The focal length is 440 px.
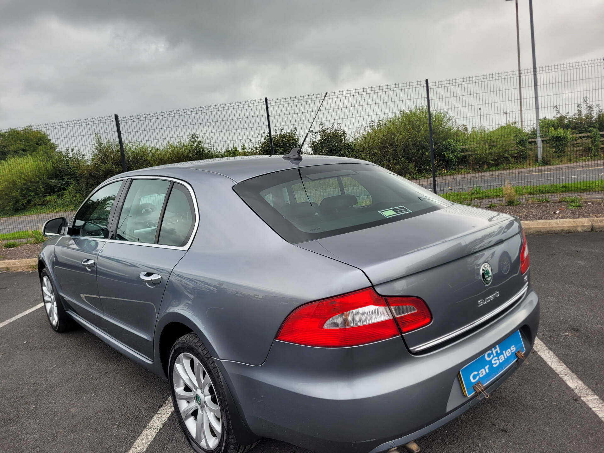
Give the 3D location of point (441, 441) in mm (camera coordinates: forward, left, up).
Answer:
(2271, -725, -1114)

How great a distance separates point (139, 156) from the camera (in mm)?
9805

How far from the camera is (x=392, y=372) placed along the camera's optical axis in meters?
1.70

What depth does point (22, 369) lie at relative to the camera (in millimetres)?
3699

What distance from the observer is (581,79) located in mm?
8203

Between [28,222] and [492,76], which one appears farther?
[28,222]

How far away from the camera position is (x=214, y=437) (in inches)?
88.0

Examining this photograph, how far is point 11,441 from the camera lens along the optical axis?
105 inches

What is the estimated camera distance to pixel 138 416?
284cm

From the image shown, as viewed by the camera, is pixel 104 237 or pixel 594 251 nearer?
pixel 104 237

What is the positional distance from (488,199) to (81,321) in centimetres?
808

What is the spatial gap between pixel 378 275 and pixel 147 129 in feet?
28.8

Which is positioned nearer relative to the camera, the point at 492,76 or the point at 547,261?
the point at 547,261

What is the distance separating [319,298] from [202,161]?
5.84ft

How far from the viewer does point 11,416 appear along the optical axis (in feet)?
9.74

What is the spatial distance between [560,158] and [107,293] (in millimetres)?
9243

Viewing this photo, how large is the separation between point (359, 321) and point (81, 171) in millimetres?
11097

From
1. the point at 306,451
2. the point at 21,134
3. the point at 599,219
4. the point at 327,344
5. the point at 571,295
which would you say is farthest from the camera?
the point at 21,134

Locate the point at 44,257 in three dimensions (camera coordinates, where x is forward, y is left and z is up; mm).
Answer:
(4297, 2524, -307)

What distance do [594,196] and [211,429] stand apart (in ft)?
29.5

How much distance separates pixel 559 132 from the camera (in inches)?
349

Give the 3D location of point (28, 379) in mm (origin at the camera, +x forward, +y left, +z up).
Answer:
(3500, 2181, -1224)

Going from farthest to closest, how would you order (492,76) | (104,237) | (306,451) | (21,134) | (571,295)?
(21,134) > (492,76) > (571,295) > (104,237) > (306,451)
